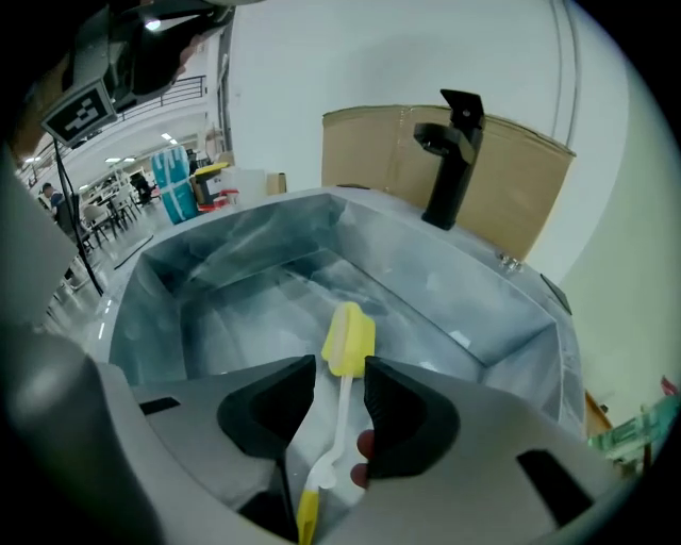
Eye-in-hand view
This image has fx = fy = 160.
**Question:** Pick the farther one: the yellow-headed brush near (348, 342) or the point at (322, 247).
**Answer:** the point at (322, 247)

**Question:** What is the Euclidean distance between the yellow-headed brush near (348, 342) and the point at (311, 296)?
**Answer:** ~11 cm

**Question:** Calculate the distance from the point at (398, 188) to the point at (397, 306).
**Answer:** ~25 cm

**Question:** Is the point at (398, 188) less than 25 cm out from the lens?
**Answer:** no

